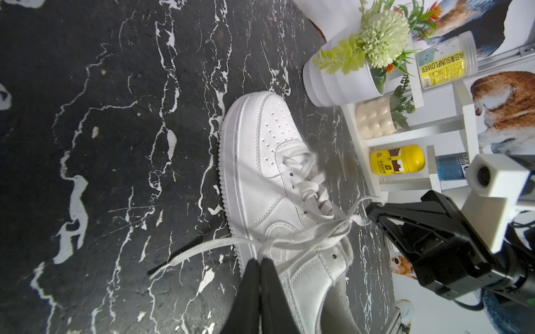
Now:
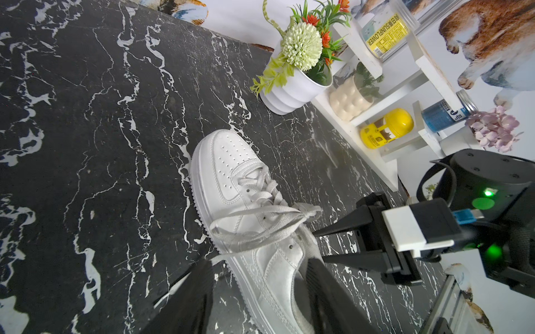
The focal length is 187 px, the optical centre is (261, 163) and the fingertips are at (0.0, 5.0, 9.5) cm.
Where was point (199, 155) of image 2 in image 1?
[241, 111]
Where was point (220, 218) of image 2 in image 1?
[250, 195]
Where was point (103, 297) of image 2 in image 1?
[86, 247]
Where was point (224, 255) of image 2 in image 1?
[242, 240]
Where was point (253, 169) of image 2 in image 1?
[300, 152]
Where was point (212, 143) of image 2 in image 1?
[262, 104]
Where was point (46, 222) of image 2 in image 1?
[26, 117]
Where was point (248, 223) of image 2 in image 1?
[283, 212]
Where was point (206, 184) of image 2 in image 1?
[243, 149]
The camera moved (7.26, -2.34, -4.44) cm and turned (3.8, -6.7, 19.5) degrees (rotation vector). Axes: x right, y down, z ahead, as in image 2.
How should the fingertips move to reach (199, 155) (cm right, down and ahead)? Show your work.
Same point in image 1: (241, 111)
Lens distortion: small
Corrected for the turn = (241, 111) rotated by (-3.8, 6.7, -19.5) degrees = (249, 130)
Disparity in x = 249 - 199 = 50 px
Pixels from centre = 249 - 261 = -12 px
Depth = (focal length * move right - pixels from centre * move ahead) / disparity = (187 * 7.26 - (-12) * (-4.44)) / 50 = (1357.62 - 53.28) / 50 = 1304.34 / 50 = 26.1 cm
Right of the camera = (x - centre x) * depth / focal length = (199 - 261) * 26.1 / 187 = -8.7 cm
Down from the camera = (y - centre y) * depth / focal length = (155 - 163) * 26.1 / 187 = -1.1 cm
Offset = (right, down, depth) - fingertips = (-8.7, -1.1, 26.1) - (0.0, 5.0, 9.5) = (-8.7, -6.1, 16.6) cm
Between the fingers? no
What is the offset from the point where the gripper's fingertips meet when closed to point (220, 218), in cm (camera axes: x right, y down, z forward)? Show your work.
Same point in image 1: (250, 195)
Lens distortion: small
Corrected for the turn = (250, 195) rotated by (-3.8, 6.7, -19.5) degrees = (285, 206)
Disparity in x = 285 - 220 = 65 px
Pixels from centre = 285 - 261 = 24 px
Depth = (focal length * move right - pixels from centre * move ahead) / disparity = (187 * 7.26 - 24 * (-4.44)) / 65 = (1357.62 - (-106.56)) / 65 = 1464.18 / 65 = 22.5 cm
Right of the camera: about -5.0 cm
Down from the camera: about 6.3 cm
Offset = (right, down, depth) - fingertips = (-5.0, 6.3, 22.5) - (0.0, 5.0, 9.5) = (-5.0, 1.3, 13.0) cm
Between the fingers? no
